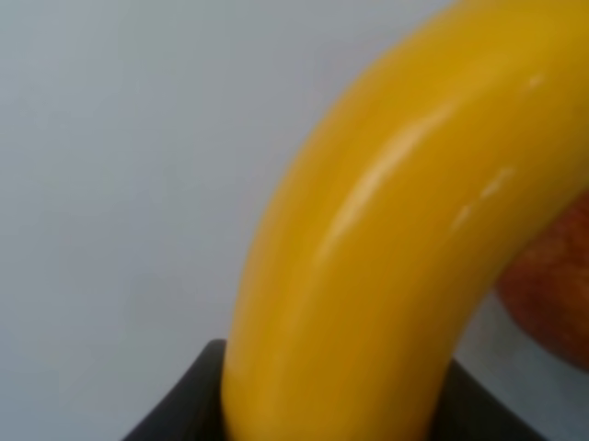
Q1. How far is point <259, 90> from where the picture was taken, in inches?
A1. 7.6 inches

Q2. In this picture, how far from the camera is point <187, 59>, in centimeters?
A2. 18.8 centimeters

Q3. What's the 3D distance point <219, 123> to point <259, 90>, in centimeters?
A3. 1.8 centimeters

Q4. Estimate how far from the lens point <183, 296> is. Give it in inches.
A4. 8.2 inches

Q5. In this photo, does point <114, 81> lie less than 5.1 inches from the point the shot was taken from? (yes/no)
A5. no

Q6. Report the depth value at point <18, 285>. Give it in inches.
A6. 7.8 inches

